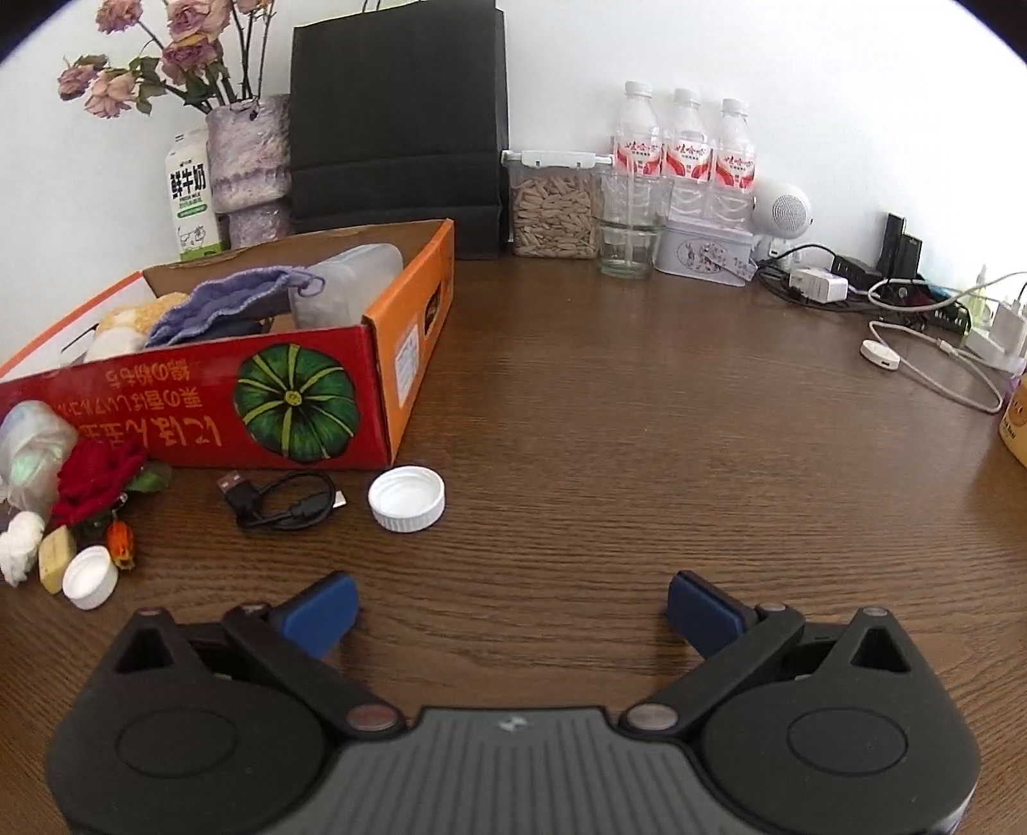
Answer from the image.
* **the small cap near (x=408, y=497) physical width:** 30 mm
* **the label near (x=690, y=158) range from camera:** 455 mm
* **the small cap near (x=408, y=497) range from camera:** 183 mm
